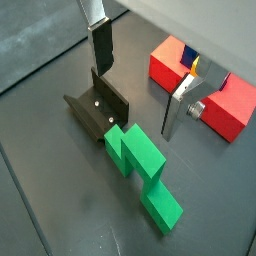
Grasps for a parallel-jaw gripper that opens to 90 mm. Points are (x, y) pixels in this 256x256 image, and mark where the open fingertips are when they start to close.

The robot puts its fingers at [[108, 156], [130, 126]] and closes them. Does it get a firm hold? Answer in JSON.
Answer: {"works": false, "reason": "off_balance"}

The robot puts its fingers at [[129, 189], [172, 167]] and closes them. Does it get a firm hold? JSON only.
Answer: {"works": true}

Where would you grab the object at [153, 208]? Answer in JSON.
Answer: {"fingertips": [[124, 185], [151, 135]]}

